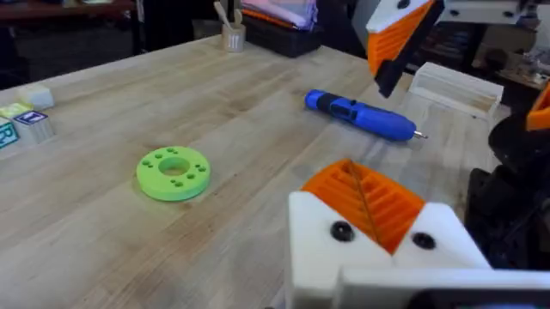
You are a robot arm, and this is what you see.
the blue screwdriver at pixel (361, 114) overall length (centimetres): 20.5
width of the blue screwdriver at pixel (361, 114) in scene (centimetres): 4.4
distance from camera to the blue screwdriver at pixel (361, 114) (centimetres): 55.7
